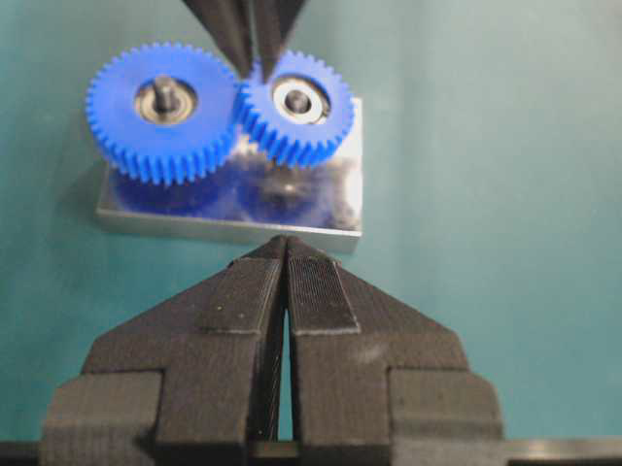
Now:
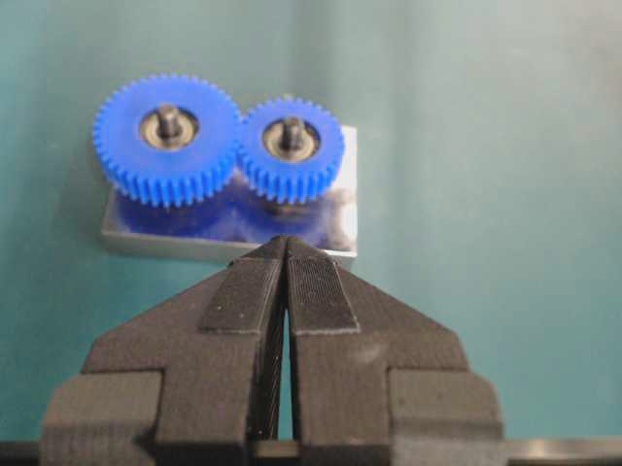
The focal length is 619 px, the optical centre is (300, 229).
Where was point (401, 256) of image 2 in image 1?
[409, 233]
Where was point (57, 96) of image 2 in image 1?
[48, 67]
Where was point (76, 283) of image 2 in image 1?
[72, 265]
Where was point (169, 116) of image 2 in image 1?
[166, 90]
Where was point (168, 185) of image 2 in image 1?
[168, 163]
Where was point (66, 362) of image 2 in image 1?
[64, 347]
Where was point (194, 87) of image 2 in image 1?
[192, 57]
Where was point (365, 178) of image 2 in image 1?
[371, 151]
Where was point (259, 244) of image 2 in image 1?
[261, 222]
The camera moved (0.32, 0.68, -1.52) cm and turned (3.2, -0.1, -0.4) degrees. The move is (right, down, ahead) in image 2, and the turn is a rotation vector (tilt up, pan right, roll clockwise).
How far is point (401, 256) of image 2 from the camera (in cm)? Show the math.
In image 1: (409, 233)
Lens distortion: small
Without the rotation = (409, 233) rotated by (-3.2, 0.1, 0.4) degrees = (410, 268)
Disparity in y = 268 − 256 = 12 px
Pixels from centre = 268 − 229 = 39 px
Depth = (focal length × move down − pixels from centre × move ahead) ÷ disparity = (619 × 0.68 − 39 × (-1.52)) ÷ 12 = (420.92 − (-59.28)) ÷ 12 = 480.2 ÷ 12 = 40.0 cm
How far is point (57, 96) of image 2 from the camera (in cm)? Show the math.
In image 1: (48, 67)
Lens distortion: small
Without the rotation = (48, 67) rotated by (-3.2, 0.1, 0.4) degrees = (54, 102)
Disparity in y = 102 − 96 = 6 px, too small to triangulate
Depth by eye ≈ 45.2 cm
